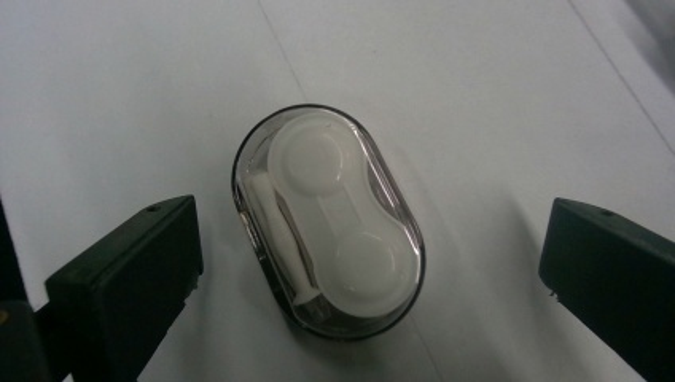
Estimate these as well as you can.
(1) In this picture, how far from the camera is the point at 594,212?
Solution: 7.5 centimetres.
(2) From the white desk near 478,96, how far is the point at 226,268?
Solution: 9.8 centimetres.
(3) Find the real distance, not the image one, between the point at 62,252 and the point at 257,38.
Solution: 9.7 centimetres.
(4) Length of the straight line joining the point at 499,137 and the point at 91,233?
Solution: 13.6 centimetres.
(5) If I'm looking through this camera, how far away is the white desk near 478,96?
Solution: 11.2 centimetres.
(6) Tell me how far into the scene the point at 478,199 sits, measured from the camera.
Solution: 10.7 centimetres.
(7) the depth at the point at 257,38?
Solution: 12.1 centimetres.
(8) What depth does the camera see the point at 499,137 at?
Solution: 10.9 centimetres.
